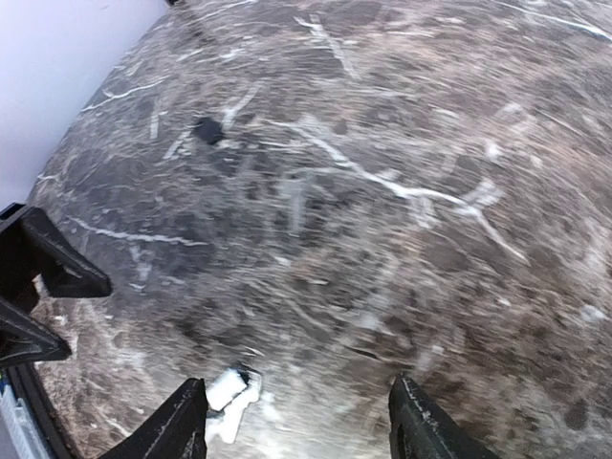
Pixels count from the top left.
Prompt: is the camera less than 10 cm away from the surface at x=226, y=252
Response: No.

Prompt: Tell me how far it is between the surface at x=226, y=252 and the surface at x=211, y=52. No need to be exact.
Response: About 31 cm.

Prompt: Need to know the nearer one: the surface at x=211, y=52 or the surface at x=339, y=12.
Response: The surface at x=339, y=12.

Prompt: Estimate how far the surface at x=269, y=392 lies from the surface at x=157, y=347 in the physical scene. No need to be exact.
Response: About 10 cm.

Prompt: At what distance from the camera does the surface at x=269, y=392 appear? No need to be exact.
Response: About 18 cm.

